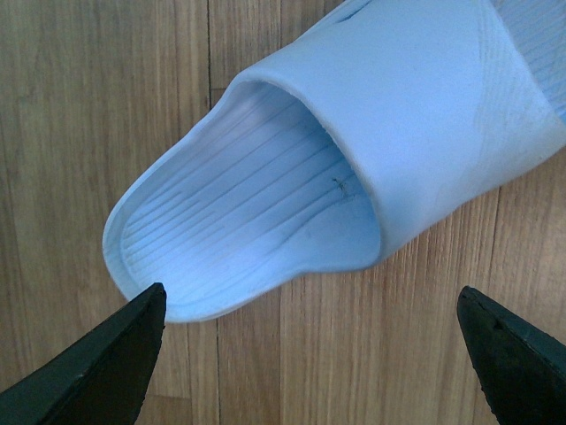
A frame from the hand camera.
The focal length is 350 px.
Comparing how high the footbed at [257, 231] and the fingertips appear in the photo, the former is higher.
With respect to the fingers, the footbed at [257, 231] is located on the left.
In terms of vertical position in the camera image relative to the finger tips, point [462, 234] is further up.
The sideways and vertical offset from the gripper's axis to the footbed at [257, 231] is 2.0 cm to the left and 2.0 cm down.
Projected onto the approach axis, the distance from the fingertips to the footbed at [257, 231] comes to 6.6 cm.
